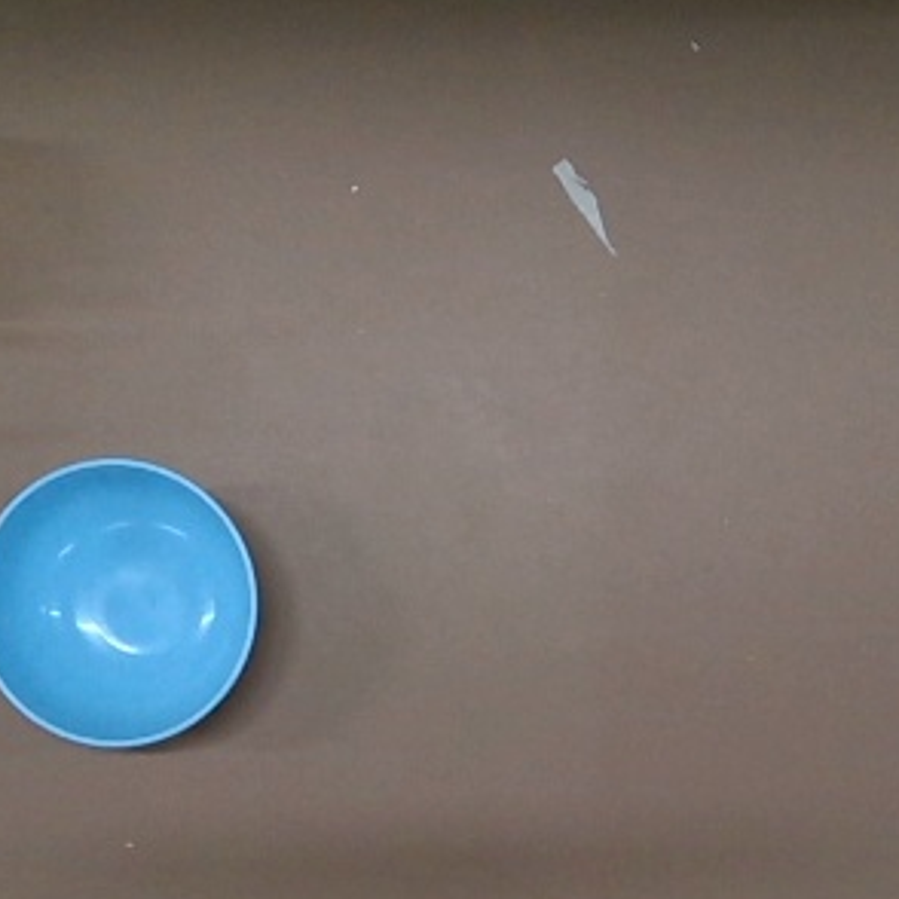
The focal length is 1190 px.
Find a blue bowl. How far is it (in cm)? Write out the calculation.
Location: (114, 600)
Edge pixels: (13, 503), (217, 706)
Apparent size = √((217 - 13)² + (706 - 503)²) = 288 px
Actual size ≈ 13.5 cm
Depth = focal length × actual size / apparent size = 1190 × 13.5 / 288 = 55.8 cm
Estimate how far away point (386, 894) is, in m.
0.60
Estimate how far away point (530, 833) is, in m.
0.59
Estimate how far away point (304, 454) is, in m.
0.59
